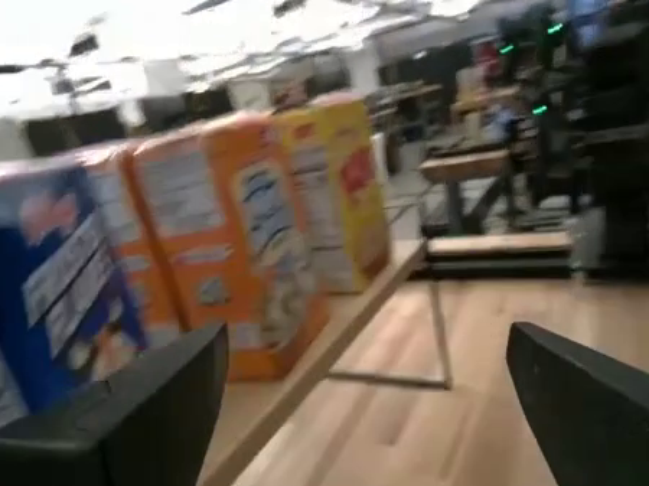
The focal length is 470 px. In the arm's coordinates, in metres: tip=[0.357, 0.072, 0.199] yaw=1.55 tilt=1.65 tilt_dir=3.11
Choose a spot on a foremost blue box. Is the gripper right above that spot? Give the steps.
Foremost blue box: at (3, 323)
Spot straight below the gripper: below the picture
Error right in the picture: about -0.095 m
Error up in the picture: about 0.014 m
Picture right, in the arm's axes = (cos(yaw), sin(yaw)) = (cos(1.55), sin(1.55)) = (0.021, 1.000)
Picture up, in the arm's axes = (-sin(yaw), cos(yaw)) = (-1.000, 0.021)
Move = error right * picture right + error up * picture up = -0.095 * (0.021, 1.000) + 0.014 * (-1.000, 0.021) = (-0.016, -0.095) m
Target = tip + move = (0.357, 0.072) + (-0.016, -0.095) = (0.341, -0.023) m
Length of the move = sqrt((-0.016)^2 + (-0.095)^2) = 0.096 m
Lined up (within 0.02 m)? 0.096 >= 0.02, so no
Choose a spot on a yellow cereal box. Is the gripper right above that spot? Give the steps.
Yellow cereal box: at (326, 127)
Spot straight below the gripper: below the picture
Error right in the picture: about -0.003 m
Error up in the picture: about 0.196 m
Picture right, in the arm's axes = (cos(yaw), sin(yaw)) = (cos(1.55), sin(1.55)) = (0.021, 1.000)
Picture up, in the arm's axes = (-sin(yaw), cos(yaw)) = (-1.000, 0.021)
Move = error right * picture right + error up * picture up = -0.003 * (0.021, 1.000) + 0.196 * (-1.000, 0.021) = (-0.196, 0.001) m
Target = tip + move = (0.357, 0.072) + (-0.196, 0.001) = (0.161, 0.073) m
Length of the move = sqrt((-0.196)^2 + 0.001^2) = 0.196 m
Lined up (within 0.02 m)? 0.196 >= 0.02, so no
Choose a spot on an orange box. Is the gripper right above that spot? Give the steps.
Orange box: at (211, 172)
Spot straight below the gripper: below the picture
Error right in the picture: about -0.054 m
Error up in the picture: about 0.105 m
Picture right, in the arm's axes = (cos(yaw), sin(yaw)) = (cos(1.55), sin(1.55)) = (0.021, 1.000)
Picture up, in the arm's axes = (-sin(yaw), cos(yaw)) = (-1.000, 0.021)
Move = error right * picture right + error up * picture up = -0.054 * (0.021, 1.000) + 0.105 * (-1.000, 0.021) = (-0.106, -0.052) m
Target = tip + move = (0.357, 0.072) + (-0.106, -0.052) = (0.251, 0.020) m
Length of the move = sqrt((-0.106)^2 + (-0.052)^2) = 0.118 m
Lined up (within 0.02 m)? 0.118 >= 0.02, so no
